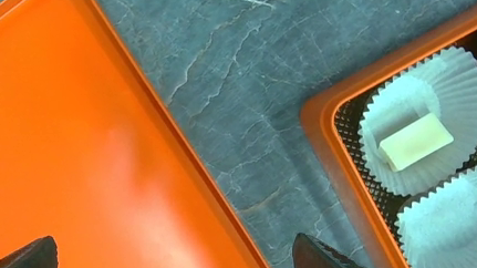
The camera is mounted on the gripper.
Seen from the wrist camera, the orange tray at x=31, y=131 is offset from the fingertips by 0.097 m to the left.
The range from the camera to the orange tray at x=31, y=131 is 0.290 m.
